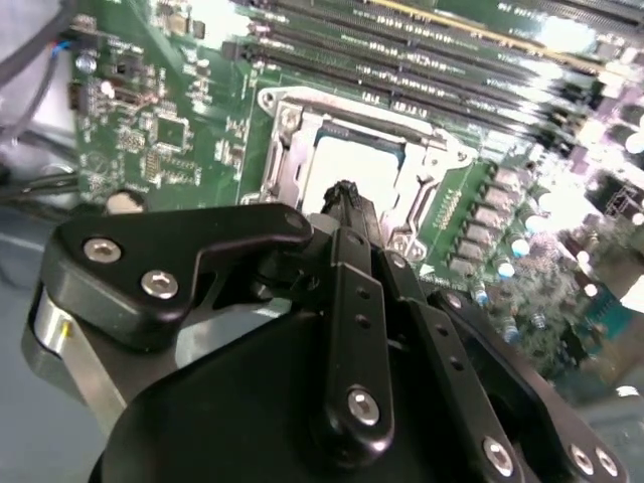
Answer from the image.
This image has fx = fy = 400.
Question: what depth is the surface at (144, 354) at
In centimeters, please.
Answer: 7.2

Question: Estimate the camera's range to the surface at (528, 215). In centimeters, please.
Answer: 19.4

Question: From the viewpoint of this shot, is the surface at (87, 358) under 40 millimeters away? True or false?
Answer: False

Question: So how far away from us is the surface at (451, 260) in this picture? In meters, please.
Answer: 0.212

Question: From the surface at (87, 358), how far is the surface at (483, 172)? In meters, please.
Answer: 0.178

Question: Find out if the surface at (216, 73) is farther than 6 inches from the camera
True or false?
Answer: True

